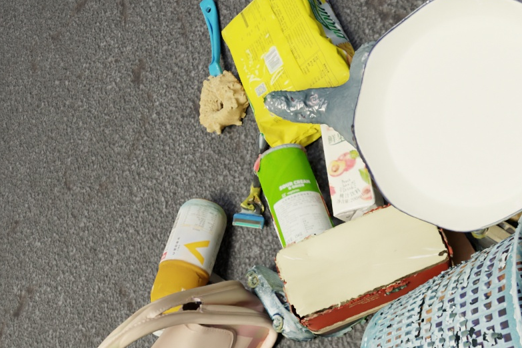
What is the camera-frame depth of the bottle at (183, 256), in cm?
80.7
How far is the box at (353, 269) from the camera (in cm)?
62.0
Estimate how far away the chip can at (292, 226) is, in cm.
73.0
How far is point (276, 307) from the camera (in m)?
0.72
